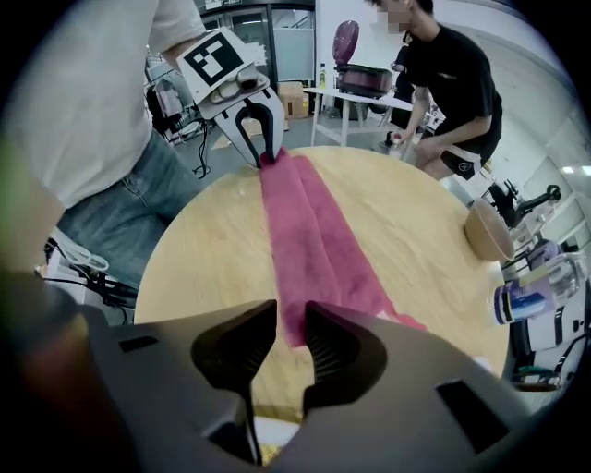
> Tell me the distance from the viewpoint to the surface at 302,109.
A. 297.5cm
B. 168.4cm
B
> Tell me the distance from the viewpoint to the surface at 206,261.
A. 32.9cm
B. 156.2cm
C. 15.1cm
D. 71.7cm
C
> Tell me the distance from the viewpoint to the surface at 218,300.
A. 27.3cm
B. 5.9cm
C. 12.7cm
C
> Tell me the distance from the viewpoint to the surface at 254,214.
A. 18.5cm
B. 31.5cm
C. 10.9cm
A
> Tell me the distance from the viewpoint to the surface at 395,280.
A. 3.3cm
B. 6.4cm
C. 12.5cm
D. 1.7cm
C
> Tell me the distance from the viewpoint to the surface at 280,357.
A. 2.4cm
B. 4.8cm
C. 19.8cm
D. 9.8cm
D
